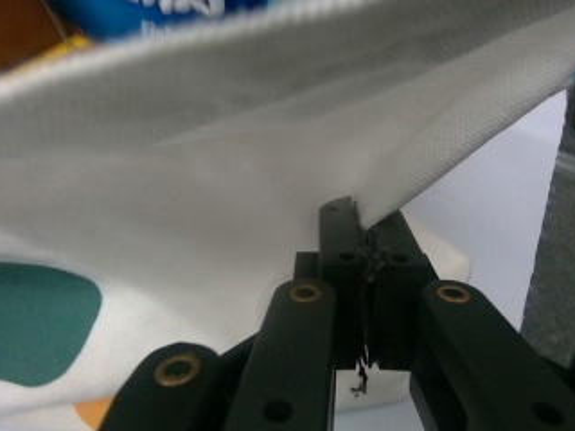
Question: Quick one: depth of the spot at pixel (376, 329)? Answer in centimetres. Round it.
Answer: 8 cm

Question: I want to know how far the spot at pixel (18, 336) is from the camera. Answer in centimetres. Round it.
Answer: 19 cm

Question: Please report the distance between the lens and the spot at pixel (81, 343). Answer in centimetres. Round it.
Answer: 19 cm

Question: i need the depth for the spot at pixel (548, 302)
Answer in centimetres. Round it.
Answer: 86 cm

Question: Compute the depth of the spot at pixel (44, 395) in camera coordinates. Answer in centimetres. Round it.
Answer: 19 cm

